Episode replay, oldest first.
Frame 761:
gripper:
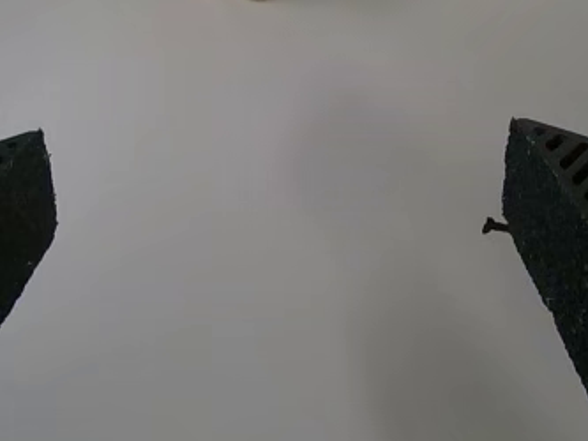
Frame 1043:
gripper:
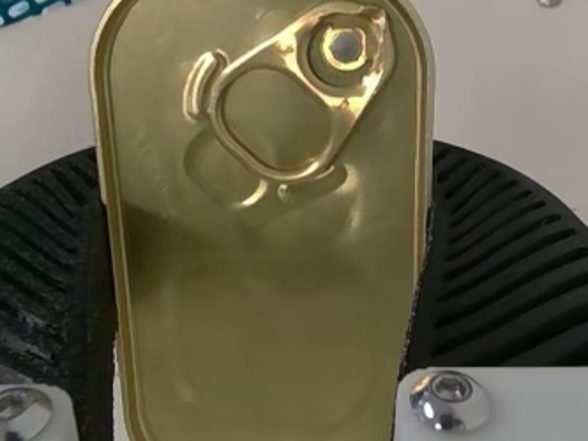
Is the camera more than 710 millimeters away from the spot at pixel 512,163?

No.

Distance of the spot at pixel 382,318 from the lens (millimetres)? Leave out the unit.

108

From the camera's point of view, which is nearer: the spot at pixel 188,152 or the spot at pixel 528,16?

spot at pixel 188,152

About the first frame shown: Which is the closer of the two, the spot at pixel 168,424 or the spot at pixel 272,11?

spot at pixel 168,424

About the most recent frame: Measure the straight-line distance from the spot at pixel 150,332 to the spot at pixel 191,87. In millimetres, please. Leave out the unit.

39

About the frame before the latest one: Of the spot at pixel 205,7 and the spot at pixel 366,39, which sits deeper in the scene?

spot at pixel 205,7

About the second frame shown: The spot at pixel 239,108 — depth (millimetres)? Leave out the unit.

101

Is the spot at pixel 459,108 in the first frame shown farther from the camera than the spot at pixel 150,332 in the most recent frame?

Yes.

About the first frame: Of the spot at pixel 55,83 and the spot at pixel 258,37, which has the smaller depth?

spot at pixel 258,37

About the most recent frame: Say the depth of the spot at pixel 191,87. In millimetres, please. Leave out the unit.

101

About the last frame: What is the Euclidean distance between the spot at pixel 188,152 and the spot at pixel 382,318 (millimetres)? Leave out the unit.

39

